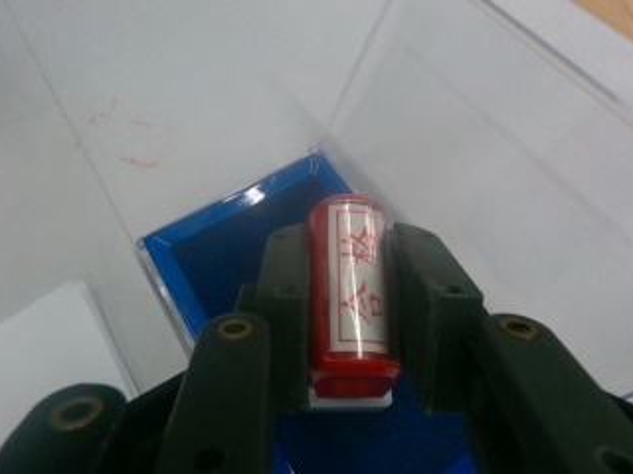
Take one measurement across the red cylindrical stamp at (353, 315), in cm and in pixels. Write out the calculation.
Real size ≈ 4.5 cm
Endpoints: (352, 196), (355, 397)
Size in the image = √((355 − 352)² + (397 − 196)²) = 201 px
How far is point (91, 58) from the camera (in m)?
0.236
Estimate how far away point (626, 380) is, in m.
0.162
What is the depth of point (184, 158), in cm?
20.5
